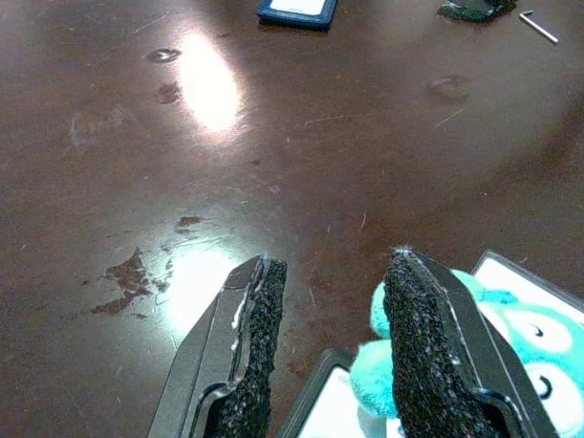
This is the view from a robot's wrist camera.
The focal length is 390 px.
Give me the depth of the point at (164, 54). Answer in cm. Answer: 33.6 centimeters
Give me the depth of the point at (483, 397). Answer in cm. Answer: 6.2 centimeters
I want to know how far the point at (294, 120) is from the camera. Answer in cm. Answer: 28.2 centimeters
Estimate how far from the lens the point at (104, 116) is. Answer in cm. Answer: 28.6 centimeters
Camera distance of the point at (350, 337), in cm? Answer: 18.8 centimeters
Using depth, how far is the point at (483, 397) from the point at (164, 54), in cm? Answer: 35.3 centimeters
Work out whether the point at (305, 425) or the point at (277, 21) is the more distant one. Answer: the point at (277, 21)
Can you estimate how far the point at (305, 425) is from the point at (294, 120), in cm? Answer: 19.9 centimeters
